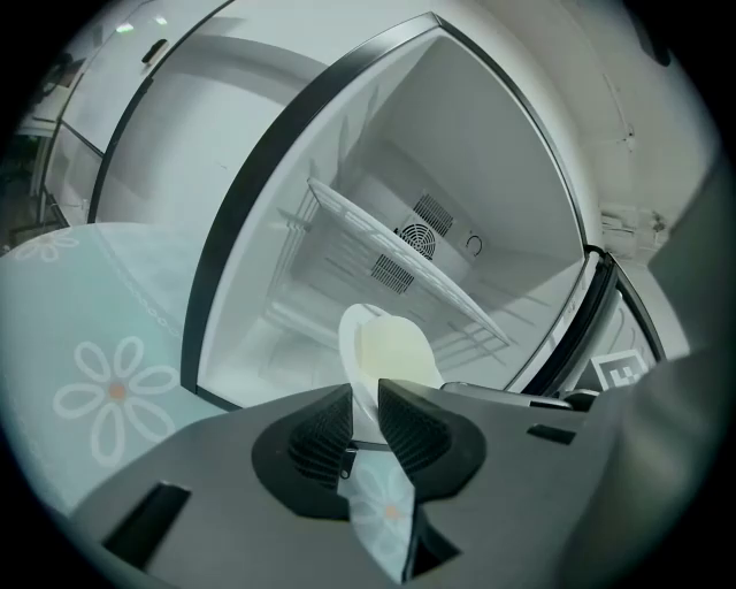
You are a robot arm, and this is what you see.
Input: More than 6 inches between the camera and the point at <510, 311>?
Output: Yes.
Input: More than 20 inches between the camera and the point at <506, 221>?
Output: No.
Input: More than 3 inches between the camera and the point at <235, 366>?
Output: Yes.
